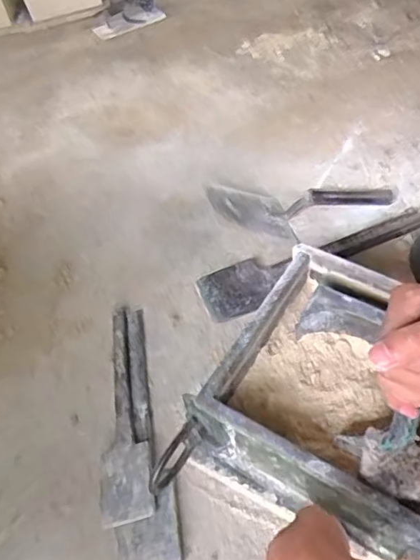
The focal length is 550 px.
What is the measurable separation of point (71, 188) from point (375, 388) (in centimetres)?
63.2

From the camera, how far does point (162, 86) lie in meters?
1.100

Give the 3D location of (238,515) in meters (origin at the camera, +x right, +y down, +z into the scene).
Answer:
(0.030, 0.243, 0.582)

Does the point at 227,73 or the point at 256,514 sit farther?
the point at 227,73

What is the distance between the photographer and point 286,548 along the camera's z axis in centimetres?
40.7

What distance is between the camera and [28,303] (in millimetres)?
813

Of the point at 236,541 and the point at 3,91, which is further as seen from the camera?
the point at 3,91

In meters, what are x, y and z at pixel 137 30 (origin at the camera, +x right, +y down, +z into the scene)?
(-0.181, -0.625, 1.353)

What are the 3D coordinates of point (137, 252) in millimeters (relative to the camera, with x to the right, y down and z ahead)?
(-111, -43, 853)

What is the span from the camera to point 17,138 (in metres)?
1.076

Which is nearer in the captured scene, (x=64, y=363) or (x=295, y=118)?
(x=64, y=363)

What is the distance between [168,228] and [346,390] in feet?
1.379

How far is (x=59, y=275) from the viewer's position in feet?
2.760

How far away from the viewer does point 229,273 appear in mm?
757

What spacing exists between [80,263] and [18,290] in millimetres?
97

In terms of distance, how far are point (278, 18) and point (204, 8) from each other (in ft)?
0.786

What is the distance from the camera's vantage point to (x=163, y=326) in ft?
2.424

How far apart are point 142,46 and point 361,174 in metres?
0.697

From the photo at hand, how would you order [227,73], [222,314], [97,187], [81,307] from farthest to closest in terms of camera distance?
[227,73] > [97,187] > [81,307] > [222,314]

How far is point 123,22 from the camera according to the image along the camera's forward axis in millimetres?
1342

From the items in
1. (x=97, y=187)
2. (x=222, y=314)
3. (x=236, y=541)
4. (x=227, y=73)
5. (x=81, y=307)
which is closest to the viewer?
(x=236, y=541)

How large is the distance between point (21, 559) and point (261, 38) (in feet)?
3.660

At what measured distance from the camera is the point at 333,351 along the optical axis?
0.585 metres
